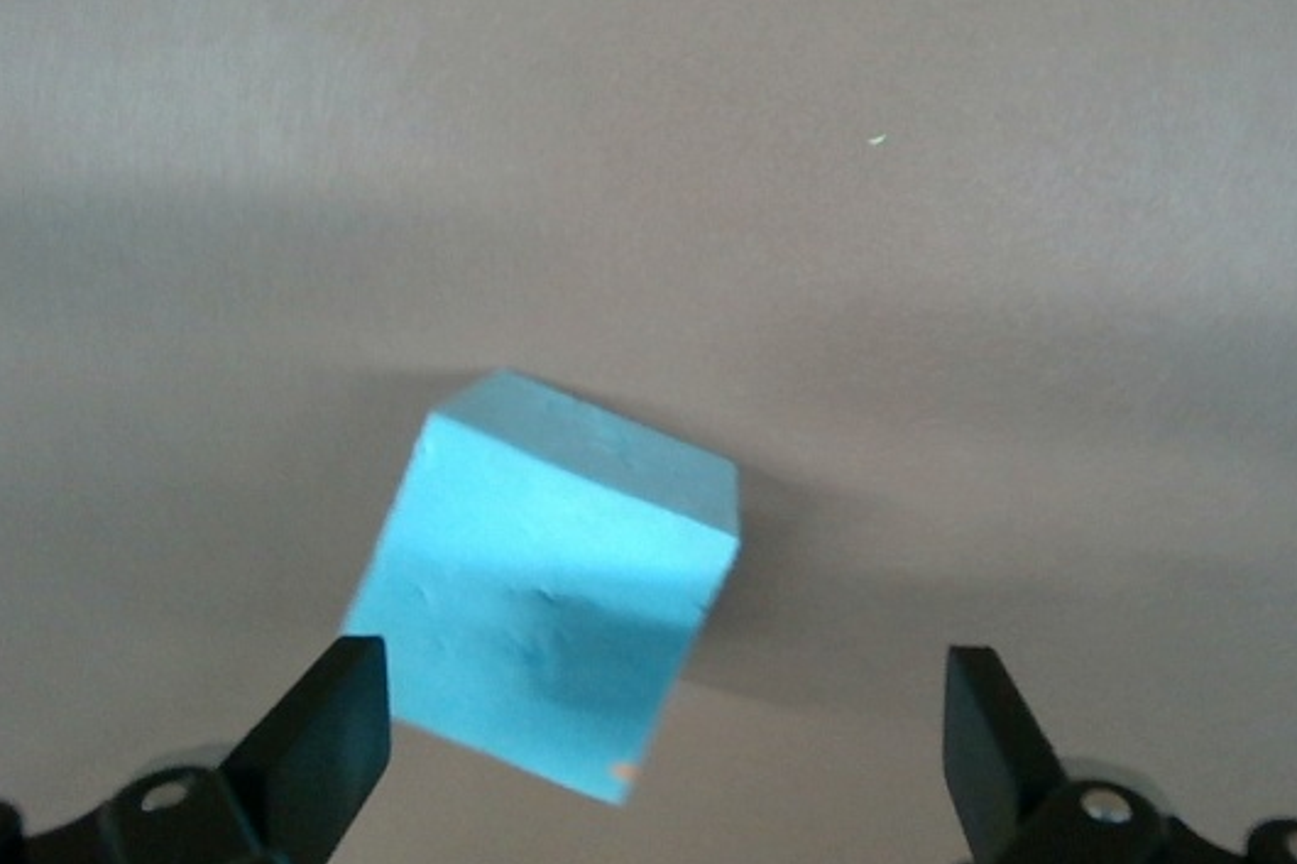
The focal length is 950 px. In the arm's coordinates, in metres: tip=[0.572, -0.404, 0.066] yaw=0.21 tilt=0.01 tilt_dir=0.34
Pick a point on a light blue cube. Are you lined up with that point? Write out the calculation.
Light blue cube: pixel (546, 583)
Going straight down, the gripper lands at: (671, 661)
Offset right in the image: about -0.022 m
Offset up in the image: about 0.015 m
Image right, in the arm's axes = (cos(yaw), sin(yaw)) = (cos(0.21), sin(0.21)) = (0.978, 0.208)
Image up, in the arm's axes = (-sin(yaw), cos(yaw)) = (-0.208, 0.978)
Move = offset right * image right + offset up * image up = -0.022 * (0.978, 0.208) + 0.015 * (-0.208, 0.978) = (-0.025, 0.010) m
New position = tip + move = (0.572, -0.404) + (-0.025, 0.010) = (0.547, -0.394) m
Length of the move = sqrt((-0.025)^2 + 0.010^2) = 0.027 m
Lined up (within 0.02 m)? 0.027 >= 0.02, so no
